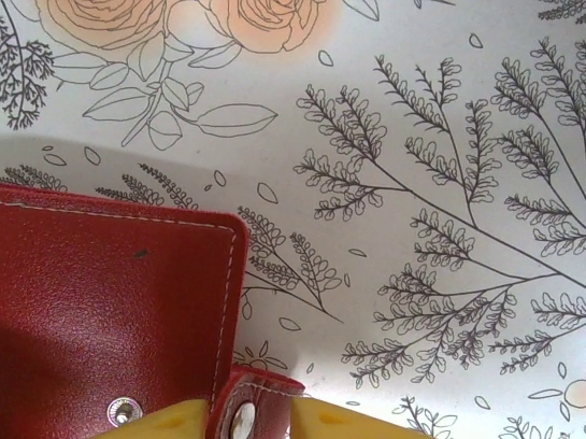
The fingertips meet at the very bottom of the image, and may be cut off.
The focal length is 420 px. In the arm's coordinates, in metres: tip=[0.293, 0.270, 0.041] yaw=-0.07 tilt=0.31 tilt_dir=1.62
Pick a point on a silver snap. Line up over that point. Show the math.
Silver snap: pixel (243, 420)
Going straight down, the gripper lands at: (250, 414)
Error right in the picture ≈ -0.002 m
Error up in the picture ≈ -0.001 m
Picture right, in the arm's axes = (cos(yaw), sin(yaw)) = (cos(-0.07), sin(-0.07)) = (0.998, -0.070)
Picture up, in the arm's axes = (-sin(yaw), cos(yaw)) = (0.070, 0.998)
Move = error right × picture right + error up × picture up = -0.002 × (0.998, -0.070) + (-0.001) × (0.070, 0.998) = (-0.002, -0.001) m
New position = tip + move = (0.293, 0.270) + (-0.002, -0.001) = (0.291, 0.269) m
Length of the move = √((-0.002)² + (-0.001)²) = 0.002 m
Already lined up (within 0.02 m)? 0.002 < 0.02, so yes
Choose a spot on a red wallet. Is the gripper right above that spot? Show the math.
Red wallet: pixel (89, 301)
Going straight down, the gripper lands at: (250, 414)
Error right in the picture ≈ -0.038 m
Error up in the picture ≈ 0.024 m
Picture right, in the arm's axes = (cos(yaw), sin(yaw)) = (cos(-0.07), sin(-0.07)) = (0.998, -0.070)
Picture up, in the arm's axes = (-sin(yaw), cos(yaw)) = (0.070, 0.998)
Move = error right × picture right + error up × picture up = -0.038 × (0.998, -0.070) + 0.024 × (0.070, 0.998) = (-0.036, 0.027) m
New position = tip + move = (0.293, 0.270) + (-0.036, 0.027) = (0.257, 0.297) m
Length of the move = √((-0.036)² + 0.027²) = 0.045 m
Lined up (within 0.02 m)? 0.045 ≥ 0.02, so no
